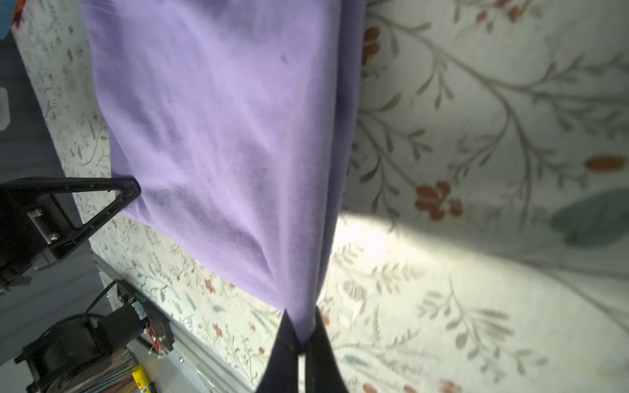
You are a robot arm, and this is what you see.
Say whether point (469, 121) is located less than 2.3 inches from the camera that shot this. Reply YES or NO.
NO.
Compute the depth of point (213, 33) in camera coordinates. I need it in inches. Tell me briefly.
The estimated depth of point (213, 33) from the camera is 3.9 inches.
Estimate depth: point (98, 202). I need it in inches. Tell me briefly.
Point (98, 202) has a depth from the camera of 16.4 inches.
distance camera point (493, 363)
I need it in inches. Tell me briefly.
The estimated depth of point (493, 363) from the camera is 4.2 inches.
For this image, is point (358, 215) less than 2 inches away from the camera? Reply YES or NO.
NO.
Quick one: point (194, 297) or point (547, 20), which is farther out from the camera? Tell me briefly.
Measured from the camera, the farther of point (547, 20) and point (194, 297) is point (194, 297).
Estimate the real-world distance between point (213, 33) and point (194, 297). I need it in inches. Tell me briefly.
A straight line from point (213, 33) to point (194, 297) would be 11.5 inches long.
